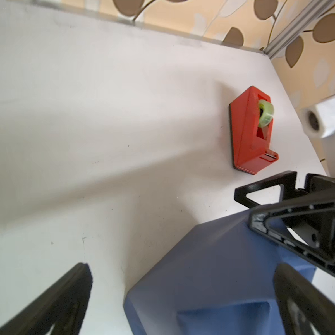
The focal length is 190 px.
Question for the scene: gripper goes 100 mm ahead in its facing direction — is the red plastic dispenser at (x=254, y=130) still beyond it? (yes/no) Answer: Yes.
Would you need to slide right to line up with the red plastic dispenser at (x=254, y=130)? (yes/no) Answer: Yes.
